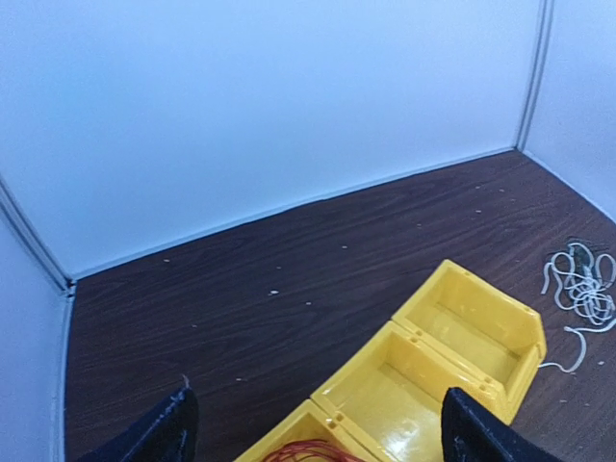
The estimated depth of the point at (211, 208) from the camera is 574 mm.
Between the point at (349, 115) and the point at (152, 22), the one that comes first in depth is the point at (152, 22).
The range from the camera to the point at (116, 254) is 546 mm.
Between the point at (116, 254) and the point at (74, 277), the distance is 111 mm.
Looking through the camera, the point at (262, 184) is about 586 mm away.
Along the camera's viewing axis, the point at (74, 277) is 521 mm out.
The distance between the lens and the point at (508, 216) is 561 mm.
